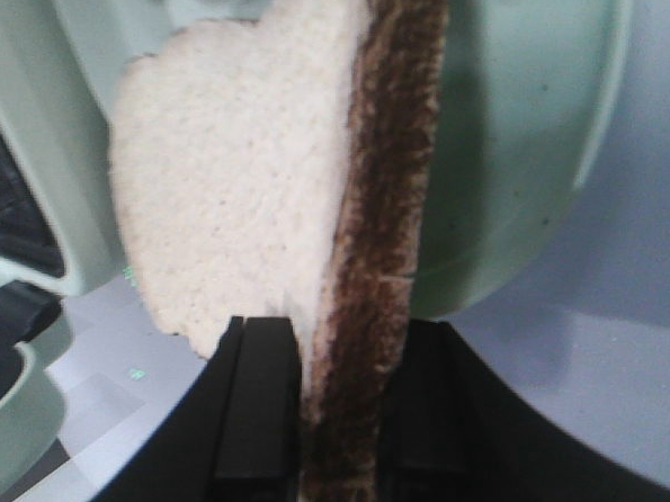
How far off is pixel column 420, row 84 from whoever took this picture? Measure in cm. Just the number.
8.2
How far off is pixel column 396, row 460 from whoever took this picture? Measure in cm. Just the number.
7.9
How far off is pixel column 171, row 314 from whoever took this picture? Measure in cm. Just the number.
18.5
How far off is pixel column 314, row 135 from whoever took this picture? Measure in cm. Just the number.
10.0
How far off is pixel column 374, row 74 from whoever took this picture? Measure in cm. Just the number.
8.0
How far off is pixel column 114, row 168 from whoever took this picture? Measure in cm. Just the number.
19.4
